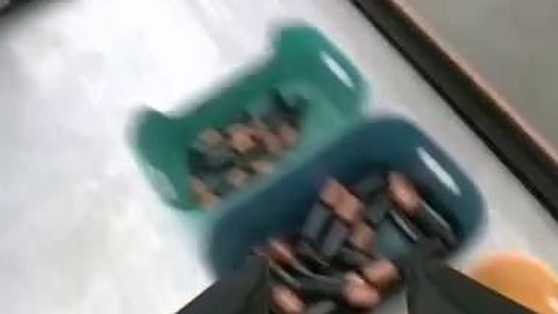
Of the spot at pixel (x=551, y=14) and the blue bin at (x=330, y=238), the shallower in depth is the blue bin at (x=330, y=238).
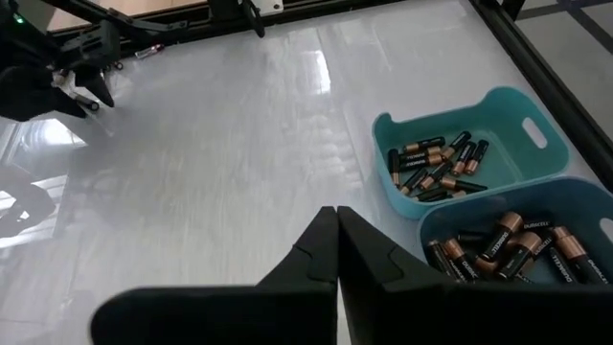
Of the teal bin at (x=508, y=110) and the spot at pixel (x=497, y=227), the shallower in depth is the spot at pixel (x=497, y=227).
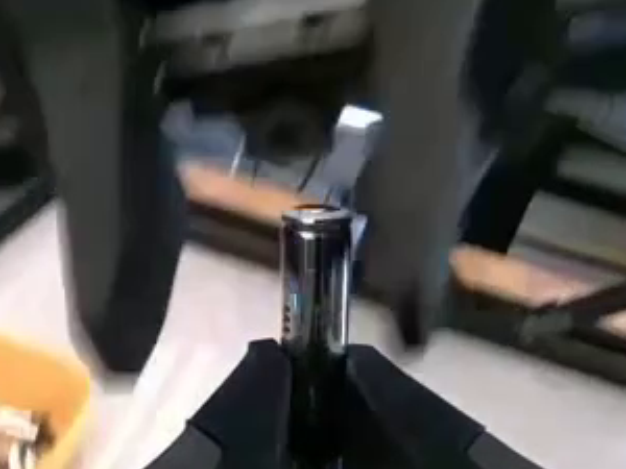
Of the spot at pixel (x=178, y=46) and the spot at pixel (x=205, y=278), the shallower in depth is the spot at pixel (x=178, y=46).
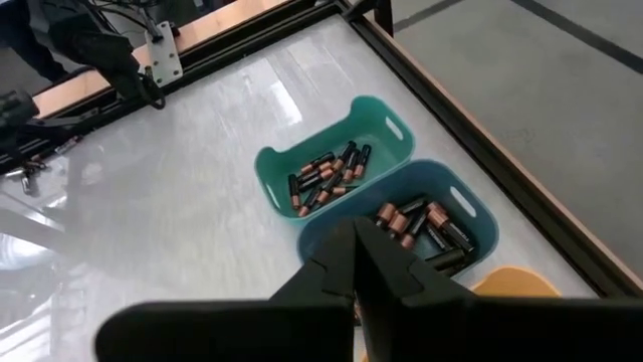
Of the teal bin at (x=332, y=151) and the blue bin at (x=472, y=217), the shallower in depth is the blue bin.
